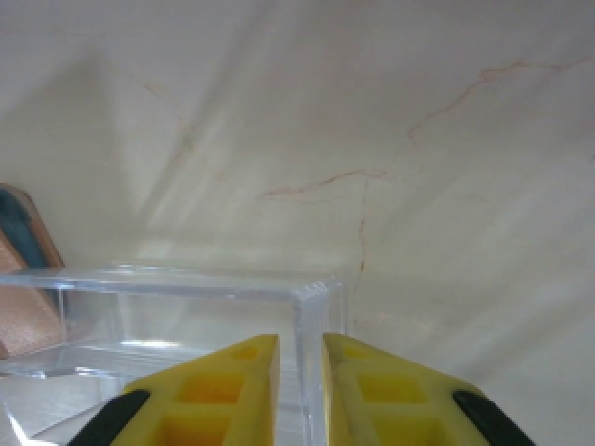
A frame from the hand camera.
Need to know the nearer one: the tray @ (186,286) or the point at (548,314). The point at (548,314)
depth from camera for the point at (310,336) Approx. 5.4 in
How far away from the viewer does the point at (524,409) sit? Approx. 5.2 in
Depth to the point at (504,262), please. Approx. 4.9 in
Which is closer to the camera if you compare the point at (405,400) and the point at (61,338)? The point at (405,400)
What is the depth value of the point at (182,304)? Approx. 6.2 in
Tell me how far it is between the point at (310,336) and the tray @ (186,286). Approx. 2.2 in
